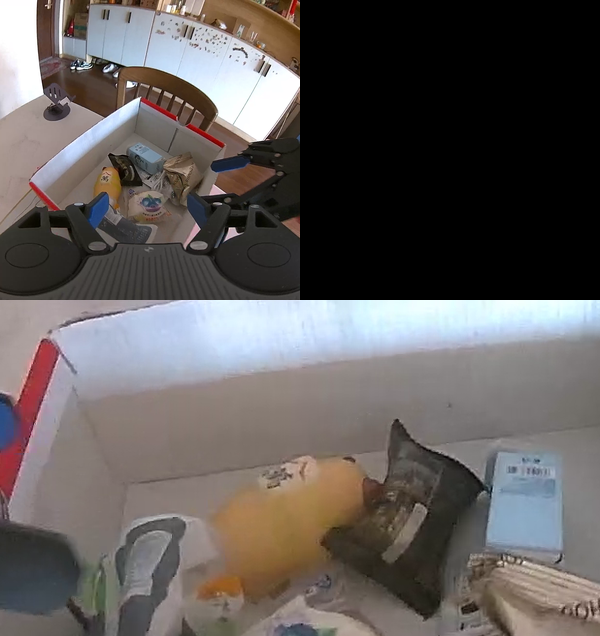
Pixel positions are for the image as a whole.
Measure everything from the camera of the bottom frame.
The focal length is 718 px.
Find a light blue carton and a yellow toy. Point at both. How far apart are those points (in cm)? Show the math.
Light blue carton: pixel (524, 503), depth ≈ 29.8 cm
Yellow toy: pixel (282, 521), depth ≈ 30.2 cm
Offset across the image ≈ 10.3 cm
Depth offset = 30.2 - 29.8 = 0.4 cm
Total distance = sqrt(offset across the image^2 + depth offset^2) = sqrt(10.3^2 + 0.4^2) = 10.3 cm
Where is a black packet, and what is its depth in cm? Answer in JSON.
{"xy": [409, 521], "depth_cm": 30.9}
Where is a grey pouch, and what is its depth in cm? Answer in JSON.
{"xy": [141, 598], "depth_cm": 26.6}
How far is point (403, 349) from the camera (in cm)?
33.3
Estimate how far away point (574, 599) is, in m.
0.250
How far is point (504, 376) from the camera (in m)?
0.345
